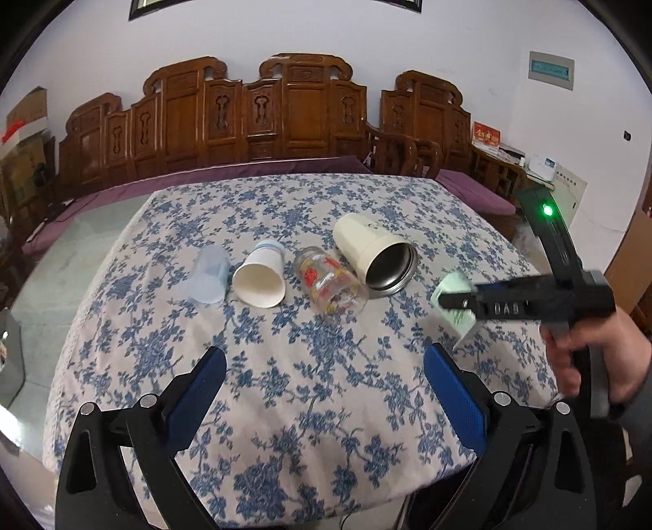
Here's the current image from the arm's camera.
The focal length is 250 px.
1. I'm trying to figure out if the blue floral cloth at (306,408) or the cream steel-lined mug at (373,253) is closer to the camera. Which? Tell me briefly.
The blue floral cloth, by the look of it.
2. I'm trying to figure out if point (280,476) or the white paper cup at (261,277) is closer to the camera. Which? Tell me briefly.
Point (280,476), by the look of it.
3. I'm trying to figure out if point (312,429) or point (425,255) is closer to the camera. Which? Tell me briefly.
Point (312,429), by the look of it.
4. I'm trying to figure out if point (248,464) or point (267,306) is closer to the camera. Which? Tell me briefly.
Point (248,464), by the look of it.
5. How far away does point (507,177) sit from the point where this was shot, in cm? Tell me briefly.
Roughly 115.0 centimeters.
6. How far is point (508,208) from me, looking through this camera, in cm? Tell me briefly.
Somewhere near 107.3 centimeters.
